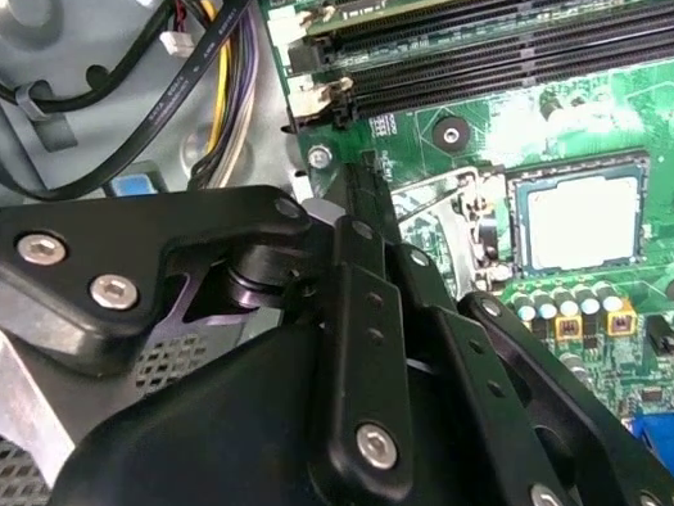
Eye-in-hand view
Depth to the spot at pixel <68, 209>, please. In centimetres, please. 7.9 cm
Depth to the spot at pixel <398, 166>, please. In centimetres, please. 17.2 cm
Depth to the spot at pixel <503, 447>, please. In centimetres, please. 7.5 cm
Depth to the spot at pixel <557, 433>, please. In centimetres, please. 10.2 cm
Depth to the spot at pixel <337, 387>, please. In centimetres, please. 7.0 cm
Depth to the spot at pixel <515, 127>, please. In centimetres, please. 16.2 cm
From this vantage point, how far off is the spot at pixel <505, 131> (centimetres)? 16.3 cm
